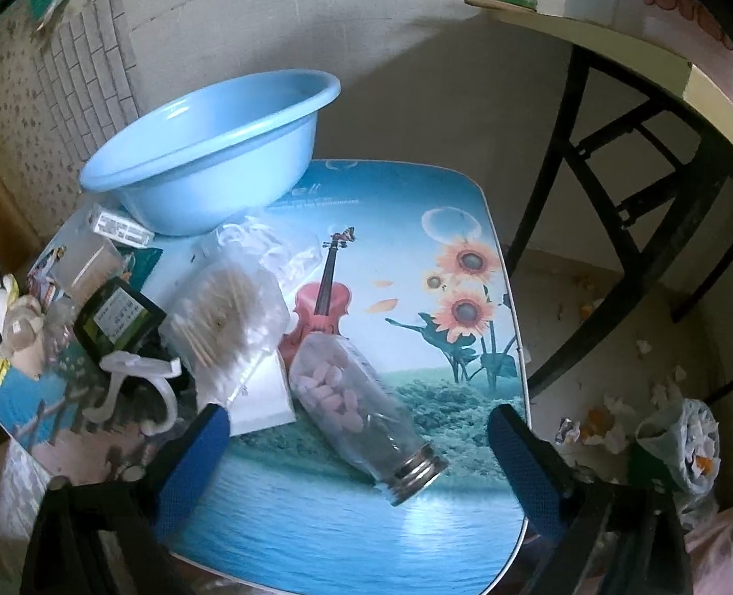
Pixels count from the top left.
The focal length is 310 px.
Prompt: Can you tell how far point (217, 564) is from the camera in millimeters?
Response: 95 millimeters

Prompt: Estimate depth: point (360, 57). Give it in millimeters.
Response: 524 millimeters

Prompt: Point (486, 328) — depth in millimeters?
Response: 178 millimeters

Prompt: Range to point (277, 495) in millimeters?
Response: 121 millimeters

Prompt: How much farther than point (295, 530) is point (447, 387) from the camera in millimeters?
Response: 45 millimeters

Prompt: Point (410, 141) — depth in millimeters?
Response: 680 millimeters

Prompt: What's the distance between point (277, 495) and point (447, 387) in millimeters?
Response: 102 millimeters

